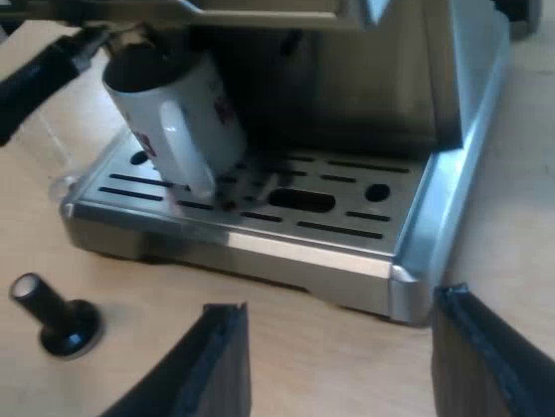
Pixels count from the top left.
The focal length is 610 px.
Determine whether the white mug is narrower than 30 mm. Yes or no? Answer: no
How long would a straight line from the tamper at column 72, row 330 to the espresso machine at column 361, row 62 be in millimetres? Answer in a sentence. Answer: The tamper at column 72, row 330 and the espresso machine at column 361, row 62 sit about 300 mm from each other.
Before I go further, how long is the white mug in millimetres? Answer in a sentence. Answer: The object referred to as the white mug is roughly 115 mm long.
How far away does the espresso machine sit from the point where this was shot in millimetres? Answer in a sentence. Answer: The distance from the camera to the espresso machine is 433 mm.
